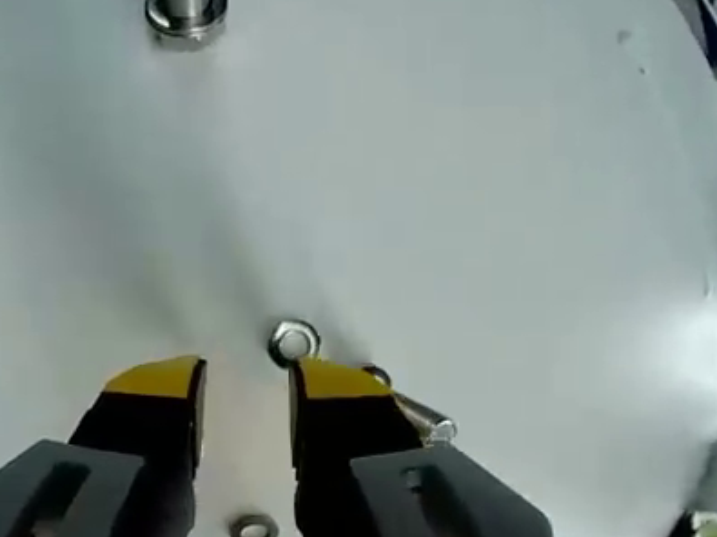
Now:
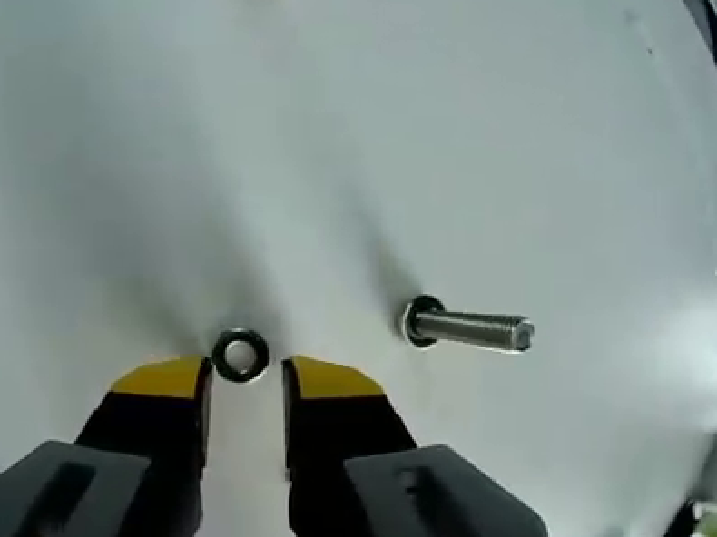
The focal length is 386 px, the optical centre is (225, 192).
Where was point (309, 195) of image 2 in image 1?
[241, 286]
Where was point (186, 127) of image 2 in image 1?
[120, 220]
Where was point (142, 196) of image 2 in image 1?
[83, 288]
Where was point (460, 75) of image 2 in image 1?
[417, 137]
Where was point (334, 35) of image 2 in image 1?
[276, 107]
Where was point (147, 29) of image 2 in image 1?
[85, 113]
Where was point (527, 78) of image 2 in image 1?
[497, 129]
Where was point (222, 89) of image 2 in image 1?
[156, 179]
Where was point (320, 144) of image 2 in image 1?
[254, 232]
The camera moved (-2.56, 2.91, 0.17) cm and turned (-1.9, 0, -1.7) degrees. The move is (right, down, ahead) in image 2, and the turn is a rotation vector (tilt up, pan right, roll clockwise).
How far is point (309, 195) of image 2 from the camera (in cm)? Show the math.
Match in image 1: (241, 286)
Lens distortion: small
Without the rotation = (241, 286) rotated by (1.9, 0, 1.7) degrees = (238, 273)
Parallax in y = 273 − 195 = 78 px
Pixels from centre = 273 − 192 = 81 px
Depth = (focal length × move down − pixels from centre × move ahead) / parallax = (386 × 2.91 − 81 × 0.17) / 78 = (1123.26 − 13.77) / 78 = 1109.49 / 78 = 14.2 cm
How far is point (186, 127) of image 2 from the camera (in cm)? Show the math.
Match in image 1: (120, 220)
Lens distortion: small
Without the rotation = (120, 220) rotated by (1.9, 0, 1.7) degrees = (120, 204)
Parallax in y = 204 − 127 = 77 px
Pixels from centre = 204 − 192 = 12 px
Depth = (focal length × move down − pixels from centre × move ahead) / parallax = (386 × 2.91 − 12 × 0.17) / 77 = (1123.26 − 2.04) / 77 = 1121.22 / 77 = 14.6 cm
